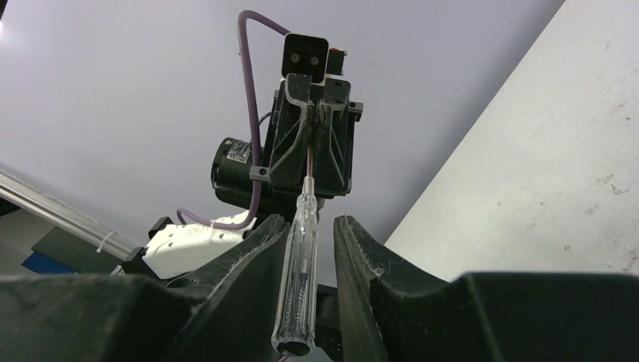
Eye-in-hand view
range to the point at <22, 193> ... 0.720 meters
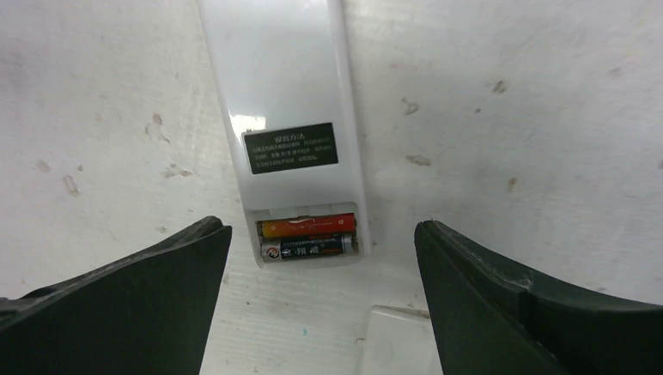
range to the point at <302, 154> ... 0.153 meters
